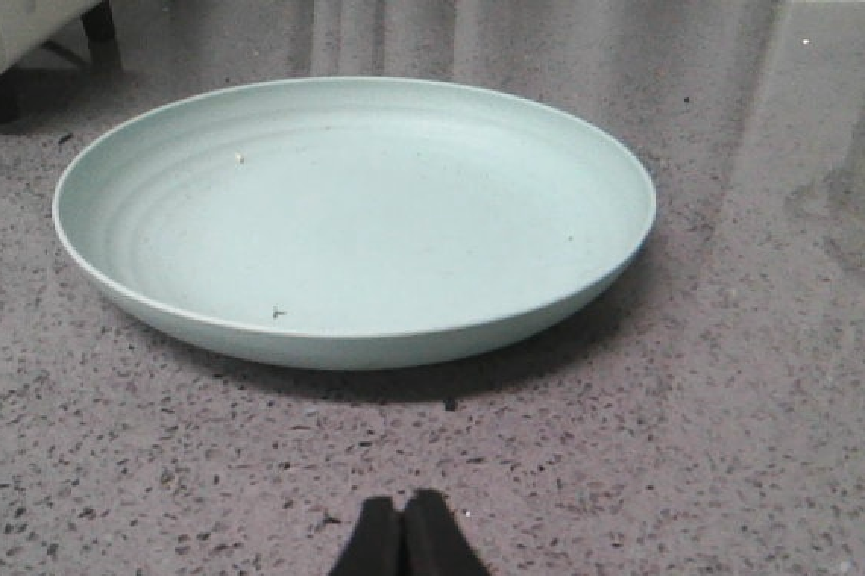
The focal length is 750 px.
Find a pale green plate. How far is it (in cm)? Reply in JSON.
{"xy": [316, 223], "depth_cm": 28.0}
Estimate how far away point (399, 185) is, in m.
0.307
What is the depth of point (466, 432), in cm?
19.6
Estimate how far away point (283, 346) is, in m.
0.188
